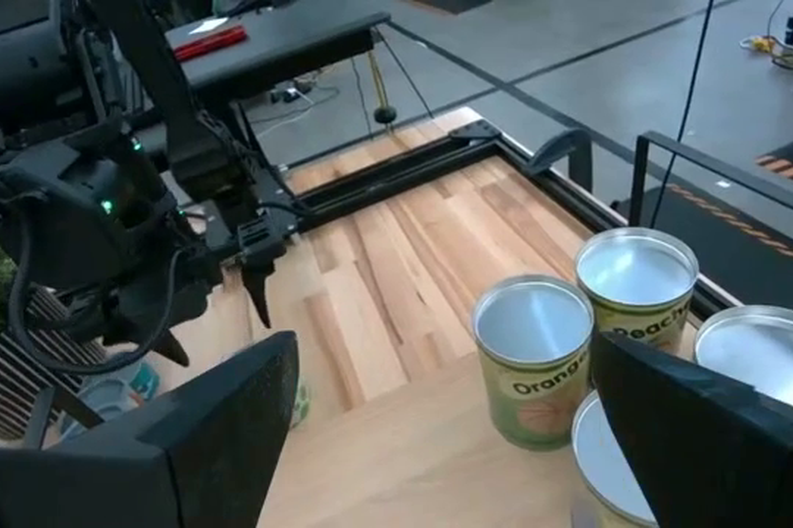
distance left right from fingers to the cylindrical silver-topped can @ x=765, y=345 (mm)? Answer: 166 mm to the right
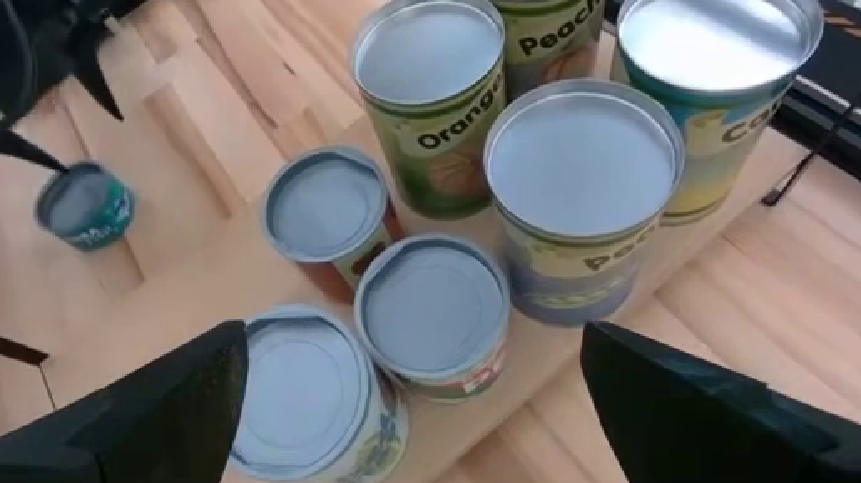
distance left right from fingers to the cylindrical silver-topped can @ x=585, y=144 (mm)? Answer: 69 mm to the right
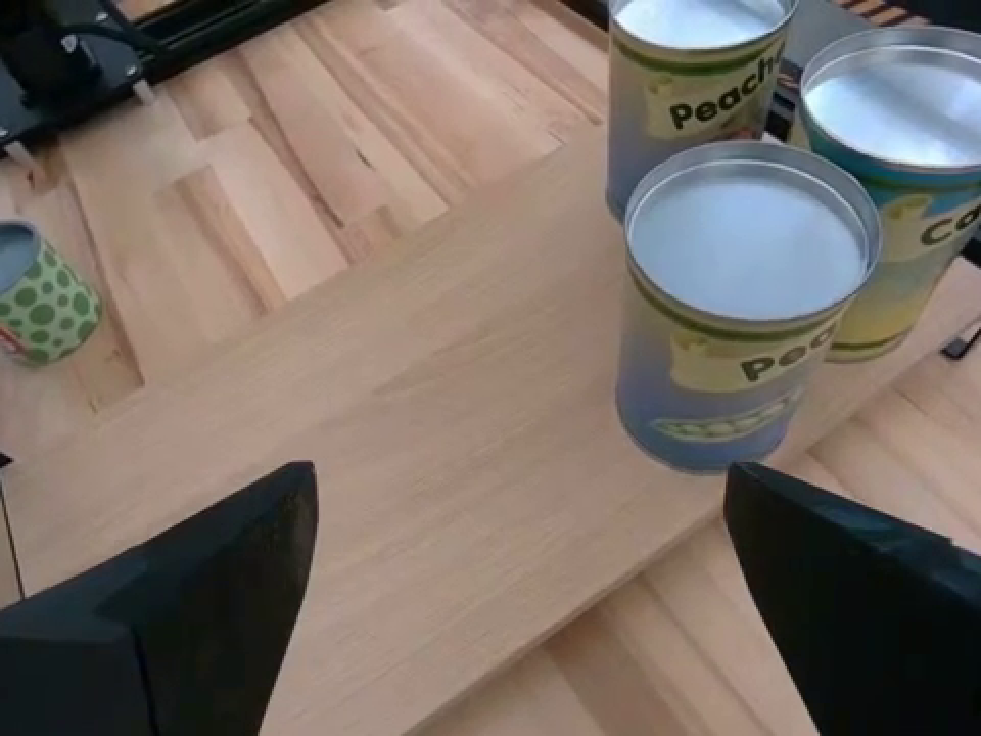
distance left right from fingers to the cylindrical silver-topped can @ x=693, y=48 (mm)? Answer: 68 mm to the right
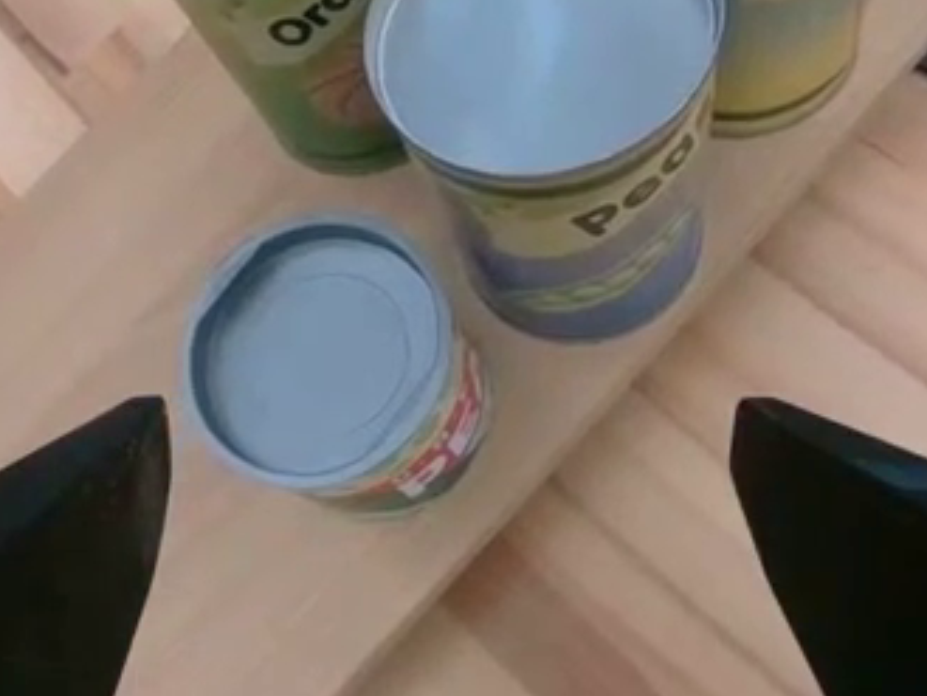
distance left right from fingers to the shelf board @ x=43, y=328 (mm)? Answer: 120 mm to the left
